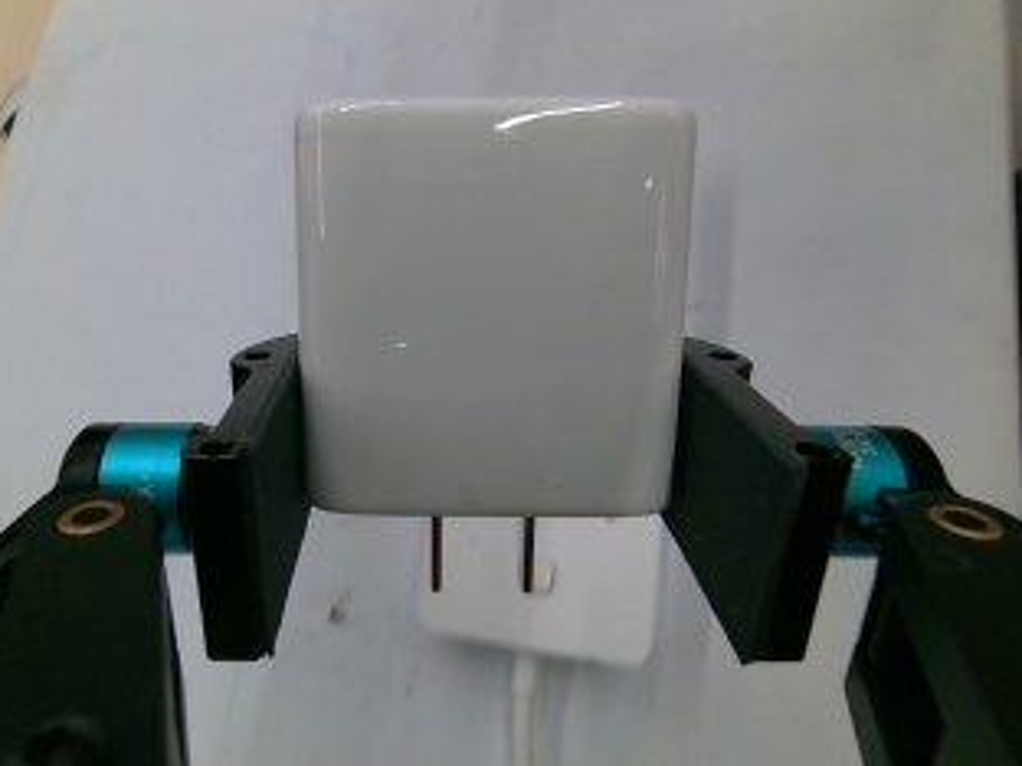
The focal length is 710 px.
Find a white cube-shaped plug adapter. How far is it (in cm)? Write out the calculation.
Position in the image: (492, 211)
Edges: (494, 99), (494, 515)
Apparent size = 515 - 99 = 416 px
True size ≈ 5.1 cm
Distance = focal length × true size / apparent size = 710 × 5.1 / 416 = 8.7 cm
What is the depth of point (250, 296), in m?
0.353
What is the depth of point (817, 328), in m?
0.298
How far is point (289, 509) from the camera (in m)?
0.088
